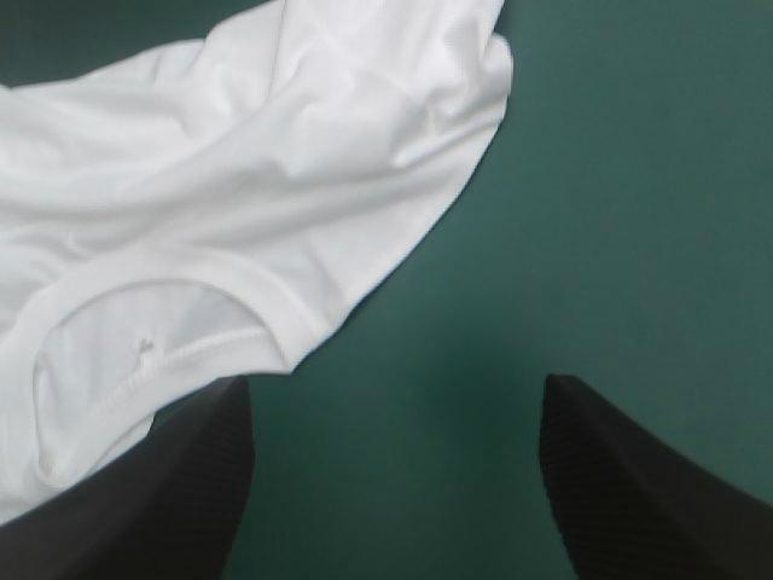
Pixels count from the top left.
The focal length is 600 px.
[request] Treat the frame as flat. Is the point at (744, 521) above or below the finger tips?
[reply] below
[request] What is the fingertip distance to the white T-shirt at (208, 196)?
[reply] approx. 254 mm
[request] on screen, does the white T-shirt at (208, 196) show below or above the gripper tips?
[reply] above
